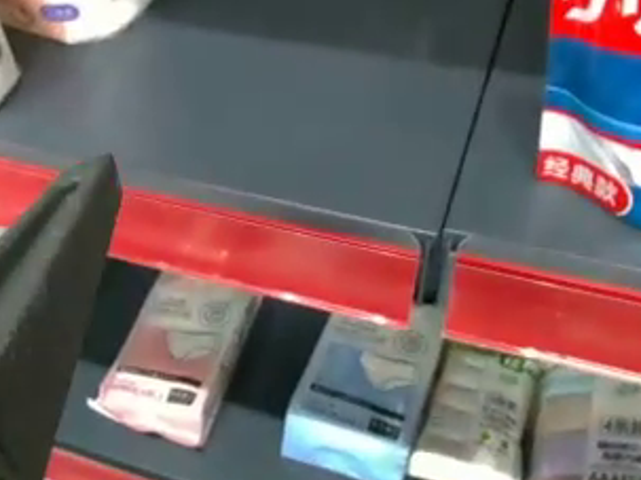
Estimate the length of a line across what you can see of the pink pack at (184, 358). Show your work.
Real span ~ 11.8 cm
Opposite edges: (127, 336), (228, 375)
Apparent span = sqrt((228 - 127)**2 + (375 - 336)**2) = 108 px
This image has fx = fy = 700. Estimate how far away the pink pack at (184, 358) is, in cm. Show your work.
Distance = focal length * real span / apparent span = 700 * 11.8 / 108 = 76.5 cm
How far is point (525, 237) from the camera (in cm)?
29.8
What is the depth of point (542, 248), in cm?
29.3
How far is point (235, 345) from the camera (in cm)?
73.5
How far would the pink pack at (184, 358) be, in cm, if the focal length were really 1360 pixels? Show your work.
Distance = focal length * real span / apparent span = 1360 * 11.8 / 108 = 148.6 cm
